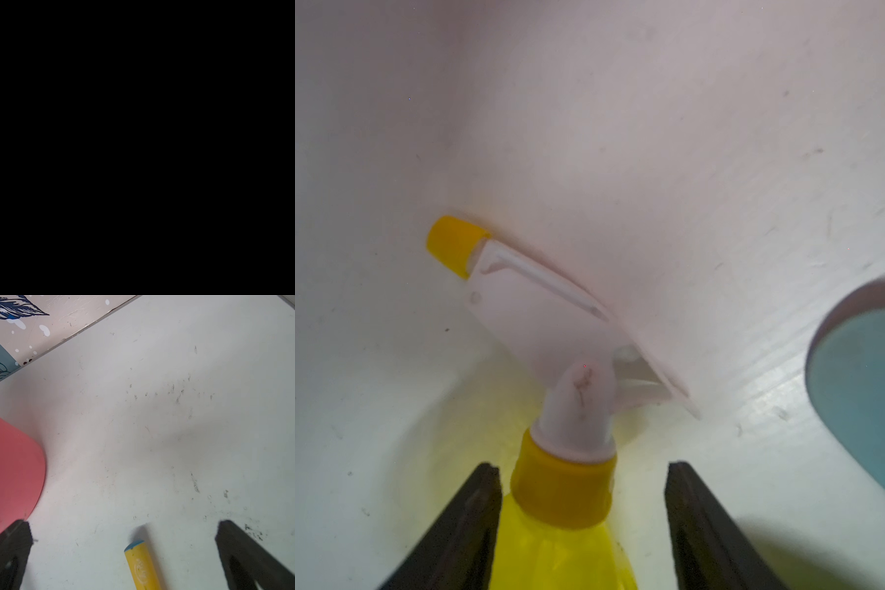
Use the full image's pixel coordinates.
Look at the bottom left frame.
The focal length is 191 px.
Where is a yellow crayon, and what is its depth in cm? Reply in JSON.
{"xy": [140, 564], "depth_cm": 19.9}
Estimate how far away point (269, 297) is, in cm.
29.4
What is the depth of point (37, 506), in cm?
29.9
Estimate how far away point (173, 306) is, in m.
0.365
